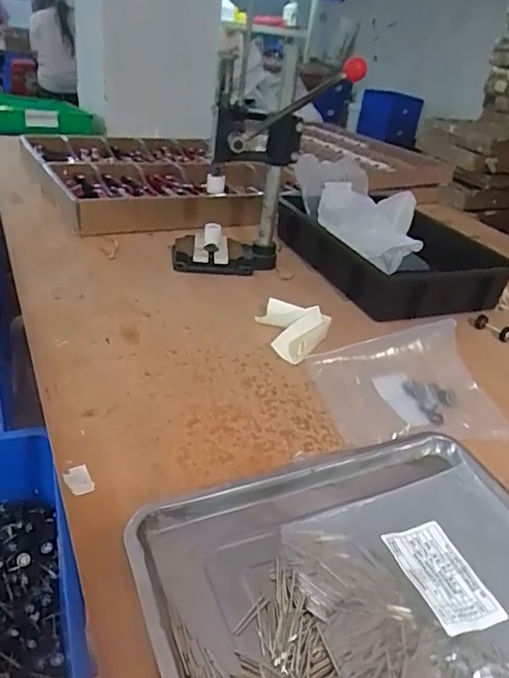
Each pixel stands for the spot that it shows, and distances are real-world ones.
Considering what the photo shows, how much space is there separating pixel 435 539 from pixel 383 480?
0.313 ft

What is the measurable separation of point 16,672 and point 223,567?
0.377 m

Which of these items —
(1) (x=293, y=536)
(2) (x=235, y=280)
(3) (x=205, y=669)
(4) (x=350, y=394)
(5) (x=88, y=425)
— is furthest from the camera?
(2) (x=235, y=280)

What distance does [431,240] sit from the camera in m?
1.188

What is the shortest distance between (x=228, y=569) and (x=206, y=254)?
0.667m

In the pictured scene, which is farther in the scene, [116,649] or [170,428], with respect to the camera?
[170,428]

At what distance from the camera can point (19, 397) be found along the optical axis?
1.419m

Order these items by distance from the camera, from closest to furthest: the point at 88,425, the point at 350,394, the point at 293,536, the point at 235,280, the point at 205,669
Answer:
the point at 205,669, the point at 293,536, the point at 88,425, the point at 350,394, the point at 235,280

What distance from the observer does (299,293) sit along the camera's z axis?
1007mm

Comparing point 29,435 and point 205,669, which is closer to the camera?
point 205,669

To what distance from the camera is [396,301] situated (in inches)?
37.18

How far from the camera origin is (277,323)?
0.844 metres

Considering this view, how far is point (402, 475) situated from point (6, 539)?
604 millimetres

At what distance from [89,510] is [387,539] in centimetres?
27.9

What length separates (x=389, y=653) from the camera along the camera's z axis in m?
0.415

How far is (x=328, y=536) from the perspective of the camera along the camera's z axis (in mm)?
510

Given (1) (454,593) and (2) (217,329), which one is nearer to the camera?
(1) (454,593)

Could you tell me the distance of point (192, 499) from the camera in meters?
0.513

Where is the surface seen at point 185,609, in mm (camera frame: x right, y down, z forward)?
(-56, 217, 432)

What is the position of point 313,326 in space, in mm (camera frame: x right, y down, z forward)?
(91, -19, 826)

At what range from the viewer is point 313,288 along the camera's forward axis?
103.4 cm

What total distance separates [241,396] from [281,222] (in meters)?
0.583

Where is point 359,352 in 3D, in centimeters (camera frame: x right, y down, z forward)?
(15.2, 1.9, 77.7)
